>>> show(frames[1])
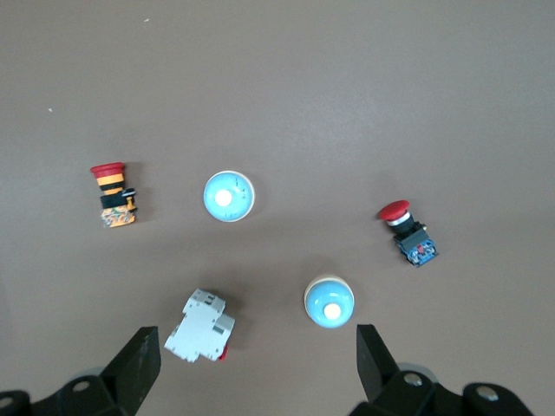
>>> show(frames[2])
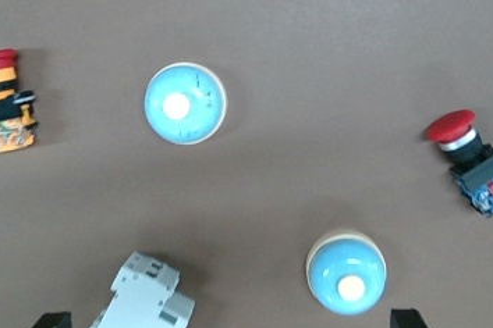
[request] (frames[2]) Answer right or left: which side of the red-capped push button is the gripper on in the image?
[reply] left
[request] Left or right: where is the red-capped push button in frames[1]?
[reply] right
